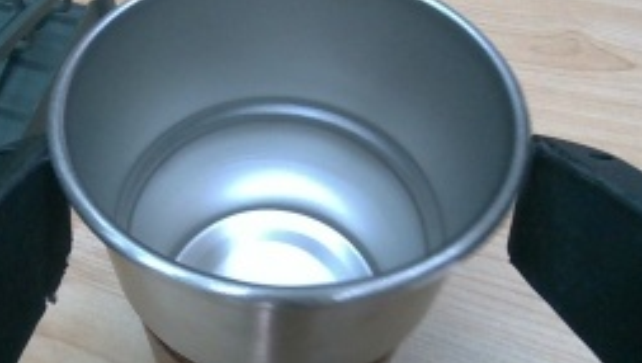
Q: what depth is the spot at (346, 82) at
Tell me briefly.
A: Approximately 0.122 m.
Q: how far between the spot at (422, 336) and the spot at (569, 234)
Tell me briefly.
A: Around 0.082 m.
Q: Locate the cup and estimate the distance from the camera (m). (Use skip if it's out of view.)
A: (288, 178), 0.140 m
